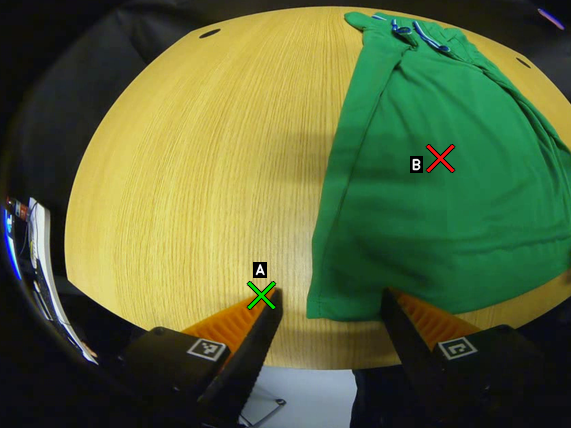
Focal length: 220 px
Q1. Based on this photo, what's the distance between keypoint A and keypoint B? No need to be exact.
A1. 182 millimetres

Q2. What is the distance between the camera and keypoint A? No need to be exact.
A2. 138 millimetres

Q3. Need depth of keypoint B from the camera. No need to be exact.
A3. 137 millimetres

